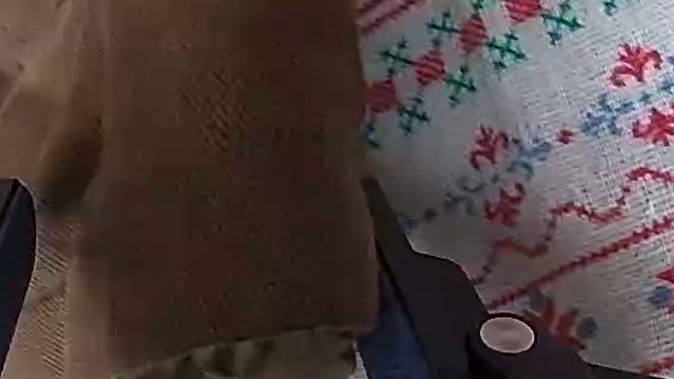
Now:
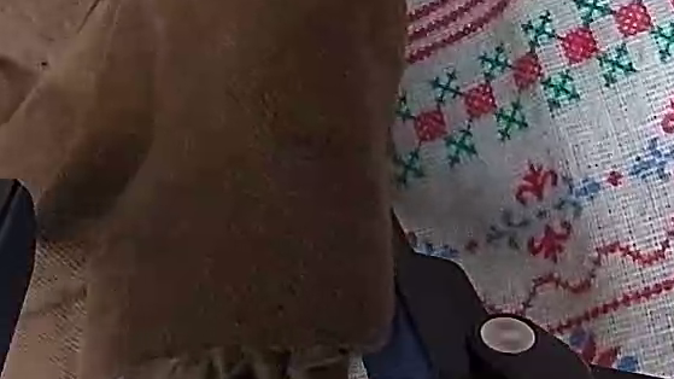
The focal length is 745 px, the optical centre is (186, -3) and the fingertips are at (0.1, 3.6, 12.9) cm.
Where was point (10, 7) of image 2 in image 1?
out of view
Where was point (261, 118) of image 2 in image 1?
[220, 111]
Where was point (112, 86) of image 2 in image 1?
[82, 85]
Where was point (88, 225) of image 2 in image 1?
[62, 223]
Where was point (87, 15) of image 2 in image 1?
[53, 17]
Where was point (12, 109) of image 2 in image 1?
out of view
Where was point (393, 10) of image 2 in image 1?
out of view
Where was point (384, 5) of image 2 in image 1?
out of view
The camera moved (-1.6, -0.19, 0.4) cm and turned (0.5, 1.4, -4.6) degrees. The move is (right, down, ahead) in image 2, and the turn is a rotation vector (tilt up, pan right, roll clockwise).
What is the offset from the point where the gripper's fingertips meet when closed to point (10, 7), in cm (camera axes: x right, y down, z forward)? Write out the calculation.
In image 1: out of view, so can't triangulate
Depth by eye ≈ 23.6 cm
Right of the camera = (x - centre x) * depth / focal length = (10 - 186) * 23.6 / 745 = -5.6 cm
Down from the camera = (y - centre y) * depth / focal length = (7 - (-3)) * 23.6 / 745 = 0.3 cm
Offset = (right, down, depth) - fingertips = (-5.6, 0.3, 23.6) - (0.1, 3.6, 12.9) = (-5.7, -3.3, 10.7) cm
If I closed now, would that point be between the fingertips? no
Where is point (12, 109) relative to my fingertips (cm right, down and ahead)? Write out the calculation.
In image 1: out of view, so can't triangulate
Depth by eye ≈ 21.3 cm
Right of the camera ≈ -5.1 cm
Down from the camera ≈ 3.3 cm
Offset = (right, down, depth) - fingertips = (-5.1, 3.3, 21.3) - (0.1, 3.6, 12.9) = (-5.2, -0.3, 8.4) cm
If I closed now, would that point be between the fingertips? no
